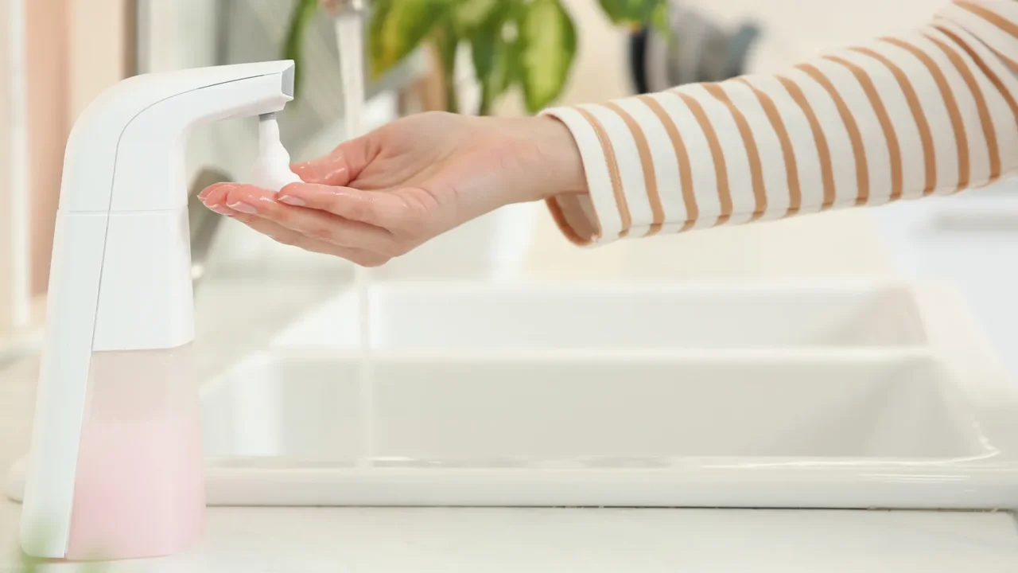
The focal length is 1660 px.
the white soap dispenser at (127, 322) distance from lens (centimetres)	74.5
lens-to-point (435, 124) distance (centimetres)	95.8
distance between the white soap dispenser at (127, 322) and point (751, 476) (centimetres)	32.3
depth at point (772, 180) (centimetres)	96.9
